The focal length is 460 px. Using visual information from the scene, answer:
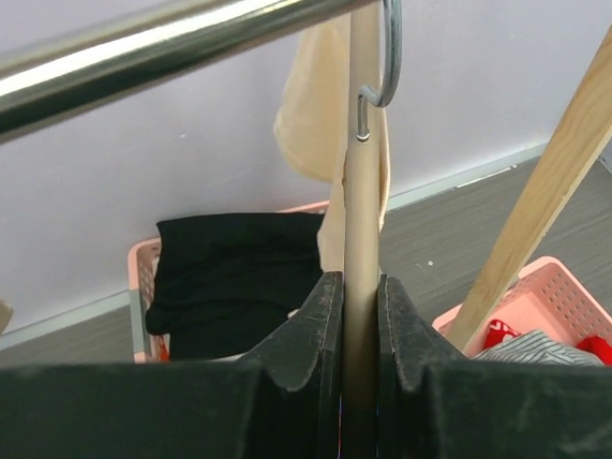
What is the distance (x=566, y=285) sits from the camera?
575 millimetres

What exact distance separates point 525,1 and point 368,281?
55.8 cm

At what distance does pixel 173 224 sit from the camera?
58.9cm

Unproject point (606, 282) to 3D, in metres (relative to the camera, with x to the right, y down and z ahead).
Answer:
(0.454, 0.081, 0.648)

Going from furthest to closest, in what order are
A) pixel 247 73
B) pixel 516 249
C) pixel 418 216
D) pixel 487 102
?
1. pixel 418 216
2. pixel 487 102
3. pixel 247 73
4. pixel 516 249

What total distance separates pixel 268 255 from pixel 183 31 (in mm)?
547

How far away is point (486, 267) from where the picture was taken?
0.343 meters

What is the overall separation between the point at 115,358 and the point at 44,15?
40.8 centimetres

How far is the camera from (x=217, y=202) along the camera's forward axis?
2.006 ft

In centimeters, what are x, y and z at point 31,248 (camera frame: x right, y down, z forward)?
(-30.6, 2.1, 55.9)

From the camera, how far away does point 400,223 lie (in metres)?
0.719

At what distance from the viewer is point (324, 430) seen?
8.4 centimetres

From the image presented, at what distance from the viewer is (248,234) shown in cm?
59.9

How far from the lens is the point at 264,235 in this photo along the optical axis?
23.64 inches

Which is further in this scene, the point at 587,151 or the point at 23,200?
the point at 23,200

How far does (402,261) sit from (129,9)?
465 millimetres

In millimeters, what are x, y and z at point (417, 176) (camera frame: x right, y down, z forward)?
(183, -86, 741)

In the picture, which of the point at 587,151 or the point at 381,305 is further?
the point at 587,151

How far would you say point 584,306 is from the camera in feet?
1.834

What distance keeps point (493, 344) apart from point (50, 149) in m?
0.541

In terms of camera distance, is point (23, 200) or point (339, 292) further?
point (23, 200)

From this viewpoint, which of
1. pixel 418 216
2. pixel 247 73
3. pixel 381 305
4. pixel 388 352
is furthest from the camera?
pixel 418 216

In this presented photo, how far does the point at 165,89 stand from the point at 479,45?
0.379 m
